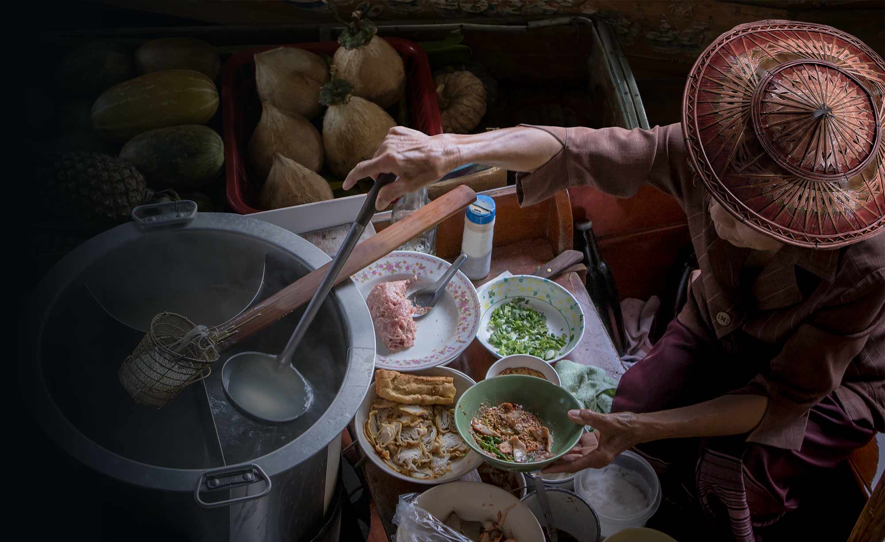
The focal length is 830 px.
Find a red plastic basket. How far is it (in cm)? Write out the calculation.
Location: (249, 109)
Opposite edges: (225, 134), (428, 74)
Span in the image = √((428 − 225)² + (134 − 74)²) = 212 px
Actual span ≈ 38.7 cm
Depth = focal length × actual span ÷ span in the image = 830 × 38.7 ÷ 212 = 151.5 cm
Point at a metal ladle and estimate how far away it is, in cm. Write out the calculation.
Location: (278, 372)
Opposite edges: (251, 414), (387, 174)
Span in the image = √((387 − 251)² + (414 − 174)²) = 276 px
Actual span ≈ 37.5 cm
Depth = focal length × actual span ÷ span in the image = 830 × 37.5 ÷ 276 = 112.8 cm
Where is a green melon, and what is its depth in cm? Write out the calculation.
Location: (155, 104)
Opposite edges: (92, 117), (217, 90)
Span in the image = √((217 − 92)² + (117 − 90)²) = 128 px
Actual span ≈ 21.1 cm
Depth = focal length × actual span ÷ span in the image = 830 × 21.1 ÷ 128 = 136.8 cm
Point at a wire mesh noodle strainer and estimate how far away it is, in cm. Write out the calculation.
Location: (209, 344)
Opposite edges: (124, 387), (474, 193)
Span in the image = √((474 − 124)² + (387 − 193)²) = 400 px
Actual span ≈ 50.1 cm
Depth = focal length × actual span ÷ span in the image = 830 × 50.1 ÷ 400 = 104.0 cm
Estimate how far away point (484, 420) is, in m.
1.170
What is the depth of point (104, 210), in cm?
123.3
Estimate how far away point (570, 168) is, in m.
1.138
